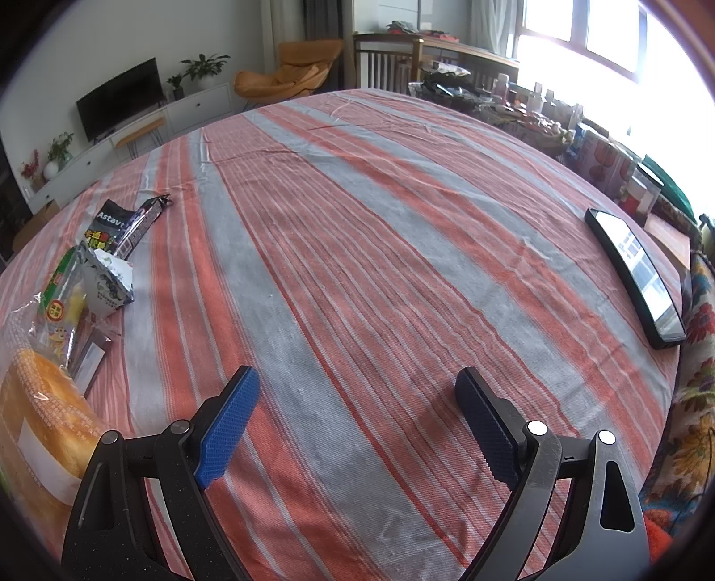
Let me know the depth of the point at x=308, y=74.
a: 141.5 cm
b: 672.9 cm
c: 400.1 cm
d: 237.9 cm
=> a: 141.5 cm
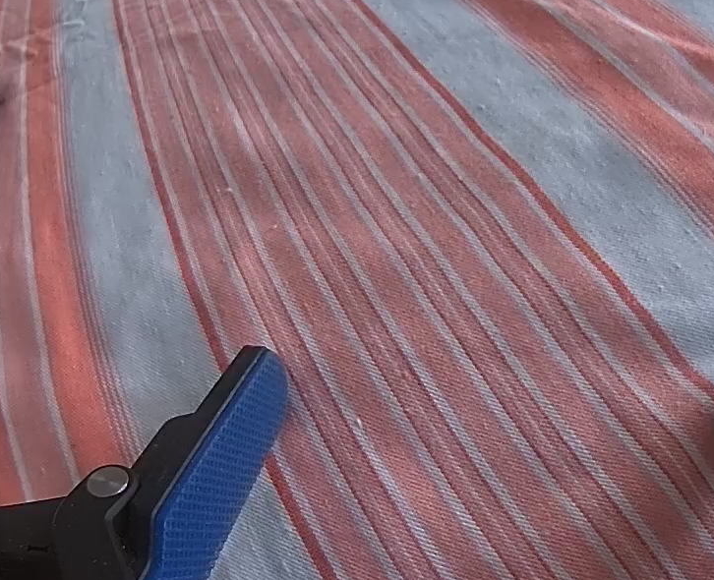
Let me know the depth of the point at x=505, y=319.
a: 13.3 cm
b: 21.6 cm
c: 8.2 cm
=> a: 13.3 cm
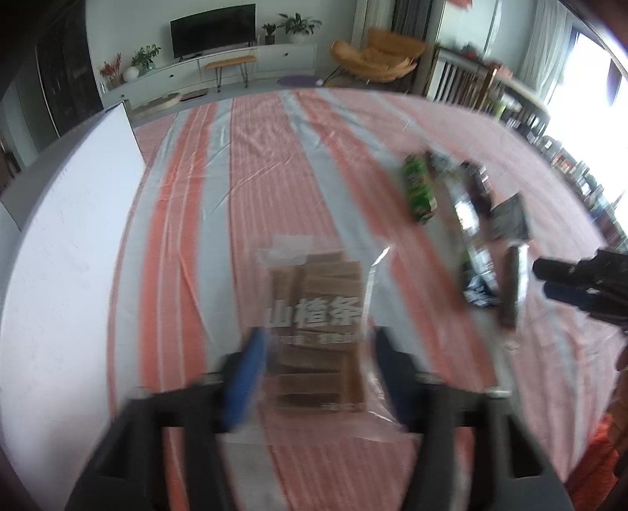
Let me know the depth of the point at x=461, y=102.
a: 151.6 cm
b: 24.9 cm
c: 83.1 cm
d: 45.5 cm
=> a: 151.6 cm
